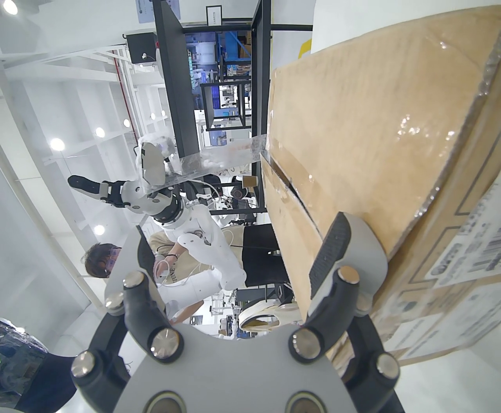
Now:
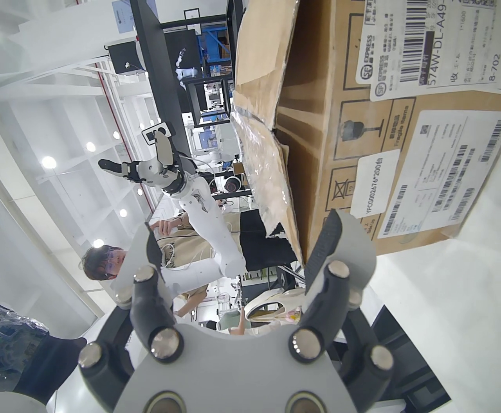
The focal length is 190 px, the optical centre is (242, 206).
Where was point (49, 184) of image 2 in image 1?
[56, 166]
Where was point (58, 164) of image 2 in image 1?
[66, 147]
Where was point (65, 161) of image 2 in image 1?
[74, 144]
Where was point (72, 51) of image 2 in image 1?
[91, 36]
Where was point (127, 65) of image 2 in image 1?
[143, 55]
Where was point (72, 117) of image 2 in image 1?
[84, 102]
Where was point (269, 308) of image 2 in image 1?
[263, 320]
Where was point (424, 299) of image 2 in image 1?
[425, 383]
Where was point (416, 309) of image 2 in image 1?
[416, 389]
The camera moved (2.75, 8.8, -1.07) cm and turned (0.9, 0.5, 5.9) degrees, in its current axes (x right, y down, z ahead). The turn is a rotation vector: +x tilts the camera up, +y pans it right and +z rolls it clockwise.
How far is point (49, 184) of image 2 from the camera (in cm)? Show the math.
Same point in image 1: (56, 166)
Lens distortion: too large to triangulate
Depth by eye ≈ 347.7 cm
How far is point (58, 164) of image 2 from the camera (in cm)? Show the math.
Same point in image 1: (66, 147)
Lens distortion: too large to triangulate
Depth by eye ≈ 370.8 cm
